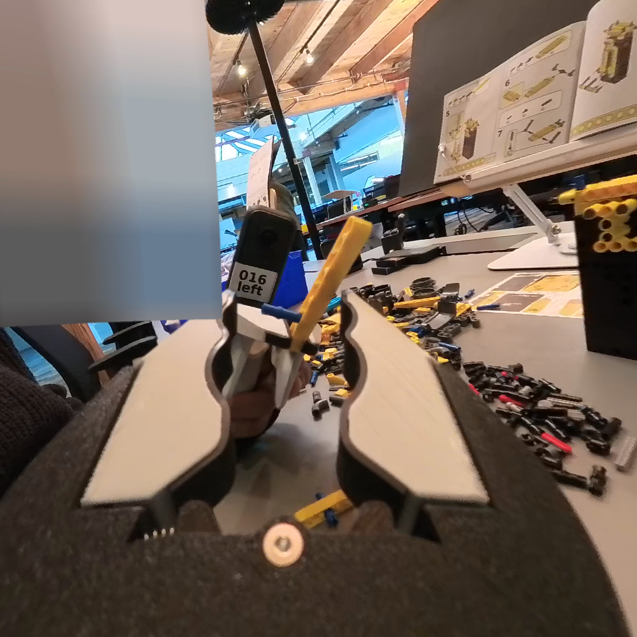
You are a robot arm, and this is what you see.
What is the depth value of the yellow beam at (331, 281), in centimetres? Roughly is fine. 14 cm
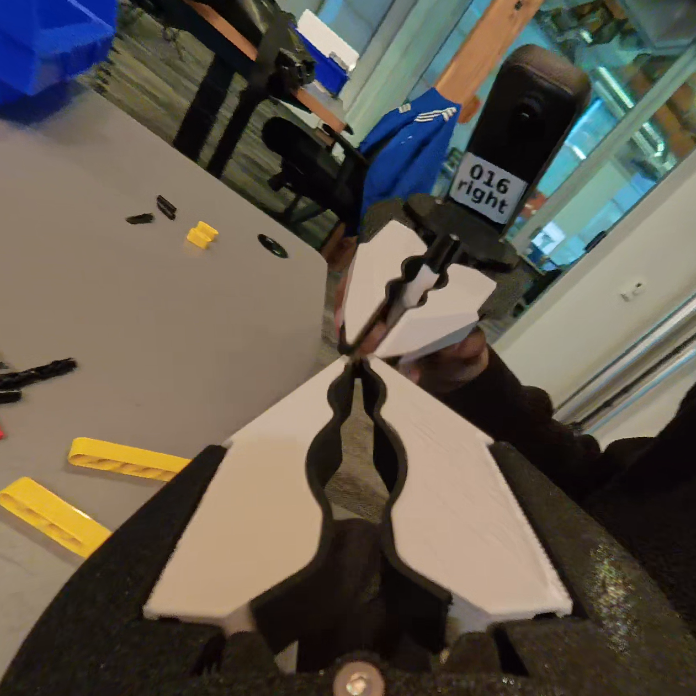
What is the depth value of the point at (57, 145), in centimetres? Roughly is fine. 34 cm
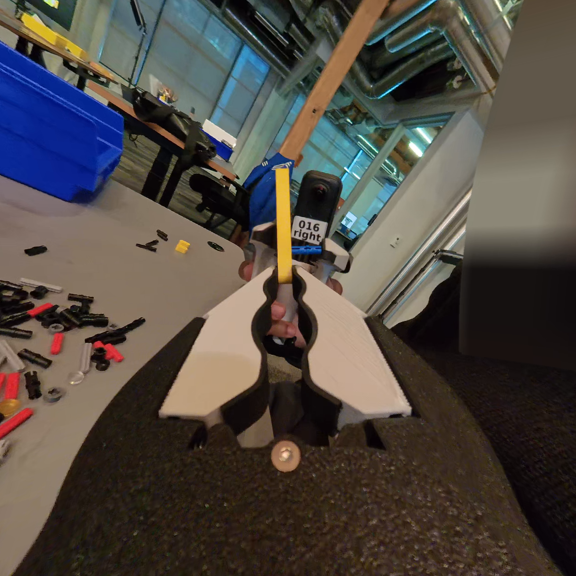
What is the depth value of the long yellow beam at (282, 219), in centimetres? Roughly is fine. 15 cm
